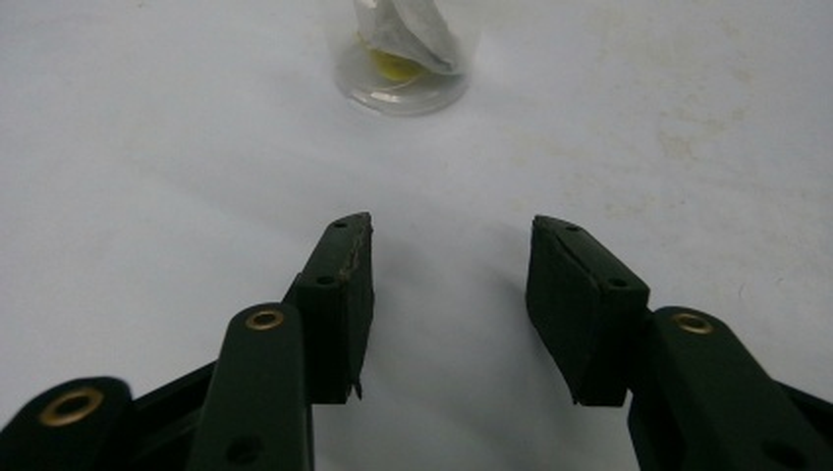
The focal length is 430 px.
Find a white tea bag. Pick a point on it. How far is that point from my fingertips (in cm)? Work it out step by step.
Where the fingertips would meet: pixel (449, 268), depth ≈ 11.2 cm
White tea bag: pixel (403, 28), depth ≈ 12.4 cm
Ahead = object depth − fingertip depth = 12.4 − 11.2 = 1.2 cm
Right of the fingertips ≈ -1.2 cm
Down from the fingertips ≈ -6.9 cm
Straight-line distance = √(ahead² + right² + down²) = √(1.2² + (-1.2)² + (-6.9)²) = 7.1 cm
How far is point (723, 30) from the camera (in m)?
0.170
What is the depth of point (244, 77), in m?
0.150
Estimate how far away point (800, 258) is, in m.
0.118
